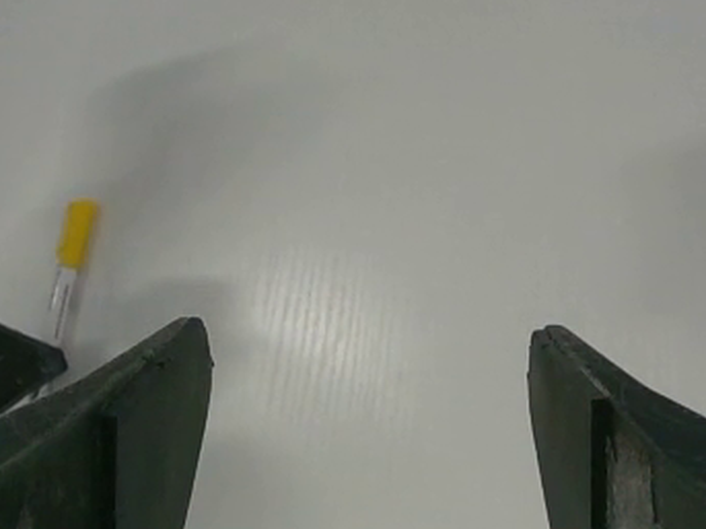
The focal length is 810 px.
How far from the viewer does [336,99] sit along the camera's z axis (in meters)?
0.415

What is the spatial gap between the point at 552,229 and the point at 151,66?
0.273 meters

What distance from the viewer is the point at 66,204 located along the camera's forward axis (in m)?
0.484

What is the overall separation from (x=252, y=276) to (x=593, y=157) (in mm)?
174

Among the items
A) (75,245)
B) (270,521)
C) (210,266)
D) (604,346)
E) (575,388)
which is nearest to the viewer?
(575,388)

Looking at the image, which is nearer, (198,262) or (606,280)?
(606,280)

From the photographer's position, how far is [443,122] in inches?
15.01

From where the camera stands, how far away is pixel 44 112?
0.521 meters

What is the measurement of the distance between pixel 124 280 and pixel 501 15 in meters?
0.241

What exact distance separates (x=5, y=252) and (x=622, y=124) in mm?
364

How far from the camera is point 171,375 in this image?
13.1 cm

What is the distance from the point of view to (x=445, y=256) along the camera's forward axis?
14.18 inches

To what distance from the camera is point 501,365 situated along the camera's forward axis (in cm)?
33.4

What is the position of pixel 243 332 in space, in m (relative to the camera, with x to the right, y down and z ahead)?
(-0.053, 0.033, 0.399)

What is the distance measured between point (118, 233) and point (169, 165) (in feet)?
0.156

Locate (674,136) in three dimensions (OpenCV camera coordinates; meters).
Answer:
(0.133, -0.053, 0.327)

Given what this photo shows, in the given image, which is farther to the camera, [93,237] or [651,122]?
[93,237]

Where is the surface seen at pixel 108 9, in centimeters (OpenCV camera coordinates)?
(-15.7, -16.4, 52.3)

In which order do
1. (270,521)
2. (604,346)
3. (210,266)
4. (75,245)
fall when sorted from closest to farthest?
(604,346), (270,521), (210,266), (75,245)

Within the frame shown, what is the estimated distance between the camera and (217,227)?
16.79 inches

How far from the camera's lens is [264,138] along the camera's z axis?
1.408 feet

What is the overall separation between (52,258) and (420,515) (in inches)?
10.60

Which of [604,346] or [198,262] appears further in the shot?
[198,262]
